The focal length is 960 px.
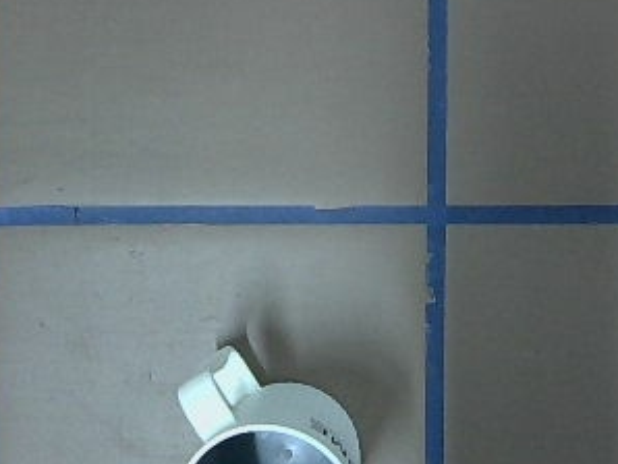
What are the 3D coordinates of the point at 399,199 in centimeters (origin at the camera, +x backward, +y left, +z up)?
(-50.7, -4.8, 1.7)

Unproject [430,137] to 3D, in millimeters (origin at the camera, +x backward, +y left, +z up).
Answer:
(-502, -64, 50)

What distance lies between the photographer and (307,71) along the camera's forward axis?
1.654 feet

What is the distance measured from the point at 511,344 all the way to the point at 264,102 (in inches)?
7.24

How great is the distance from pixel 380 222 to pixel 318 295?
0.05 m

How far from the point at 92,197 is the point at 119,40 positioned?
0.09 meters

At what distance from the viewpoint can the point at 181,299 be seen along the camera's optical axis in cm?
52.1

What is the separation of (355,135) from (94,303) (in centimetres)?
16.7

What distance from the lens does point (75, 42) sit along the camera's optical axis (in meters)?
0.51

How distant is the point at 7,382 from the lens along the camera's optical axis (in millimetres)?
532

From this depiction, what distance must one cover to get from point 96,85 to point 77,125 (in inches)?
0.92

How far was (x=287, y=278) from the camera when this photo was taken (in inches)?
20.29

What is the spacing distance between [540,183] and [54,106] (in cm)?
26.1

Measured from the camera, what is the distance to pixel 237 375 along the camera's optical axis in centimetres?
50.5

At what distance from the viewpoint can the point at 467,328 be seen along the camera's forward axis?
510mm

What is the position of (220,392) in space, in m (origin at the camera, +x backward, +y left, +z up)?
(-0.502, 0.045, -0.083)

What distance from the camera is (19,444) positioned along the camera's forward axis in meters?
0.53

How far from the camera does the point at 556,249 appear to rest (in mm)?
502
